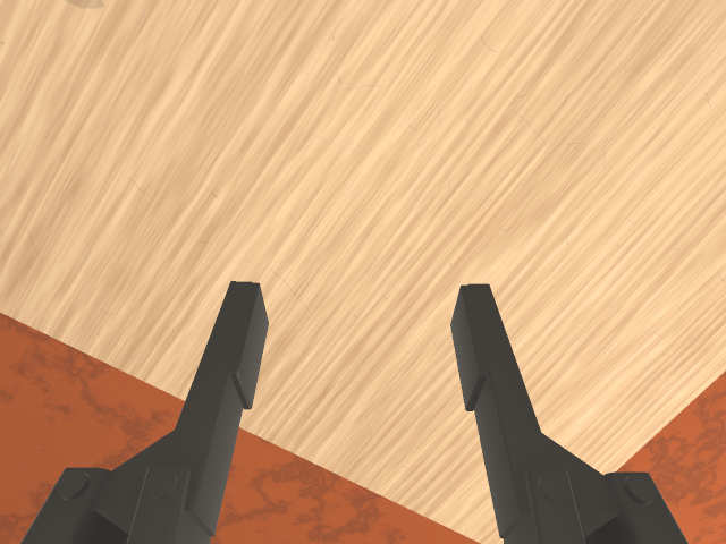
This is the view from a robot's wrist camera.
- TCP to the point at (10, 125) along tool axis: 7.3cm
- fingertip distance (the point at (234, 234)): 8.8cm
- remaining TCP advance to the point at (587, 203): 8.5cm
